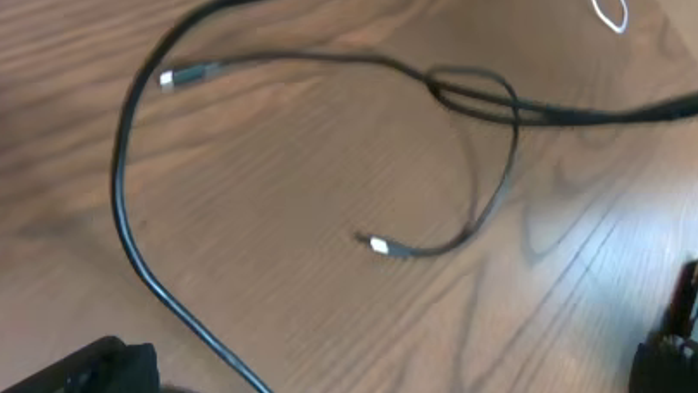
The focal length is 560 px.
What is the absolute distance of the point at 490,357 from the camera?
40.2 cm

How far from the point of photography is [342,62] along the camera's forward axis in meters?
0.413

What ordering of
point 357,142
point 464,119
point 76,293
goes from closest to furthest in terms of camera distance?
point 76,293, point 357,142, point 464,119

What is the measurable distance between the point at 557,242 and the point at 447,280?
143mm

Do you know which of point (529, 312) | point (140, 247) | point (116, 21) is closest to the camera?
point (140, 247)

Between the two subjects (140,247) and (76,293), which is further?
(140,247)

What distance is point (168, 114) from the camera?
12.91 inches

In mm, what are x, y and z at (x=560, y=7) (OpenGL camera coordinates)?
(248, 221, -627)

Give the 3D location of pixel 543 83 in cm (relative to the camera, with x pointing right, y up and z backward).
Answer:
(20.0, 11.6, -55.4)

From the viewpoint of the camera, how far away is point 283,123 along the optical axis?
0.368 metres

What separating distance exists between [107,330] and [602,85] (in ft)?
1.856

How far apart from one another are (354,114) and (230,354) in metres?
0.186

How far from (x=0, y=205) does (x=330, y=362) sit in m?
0.186

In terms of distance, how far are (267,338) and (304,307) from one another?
29 mm

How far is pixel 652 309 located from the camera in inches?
21.11

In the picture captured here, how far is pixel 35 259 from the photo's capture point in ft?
0.891

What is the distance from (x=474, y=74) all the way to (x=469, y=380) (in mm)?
262

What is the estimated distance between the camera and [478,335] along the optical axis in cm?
40.2

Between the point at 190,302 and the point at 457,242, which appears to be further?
the point at 457,242

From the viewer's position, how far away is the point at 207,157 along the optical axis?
0.333 meters

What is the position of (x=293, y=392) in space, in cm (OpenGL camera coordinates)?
(-3.0, -10.8, -31.8)

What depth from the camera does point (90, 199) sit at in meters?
0.292

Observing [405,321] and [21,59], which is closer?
[21,59]
